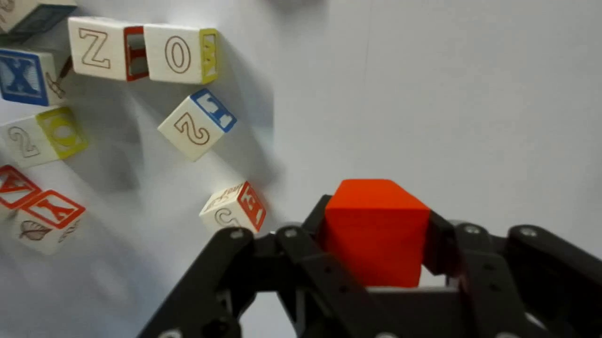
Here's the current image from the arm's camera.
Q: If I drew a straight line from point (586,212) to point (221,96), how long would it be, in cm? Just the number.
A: 26.7
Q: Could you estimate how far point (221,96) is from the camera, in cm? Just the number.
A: 23.2
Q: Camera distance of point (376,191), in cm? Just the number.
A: 16.2
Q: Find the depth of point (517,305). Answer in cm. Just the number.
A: 8.0
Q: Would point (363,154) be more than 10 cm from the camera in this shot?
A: yes
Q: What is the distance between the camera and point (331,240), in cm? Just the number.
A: 14.1
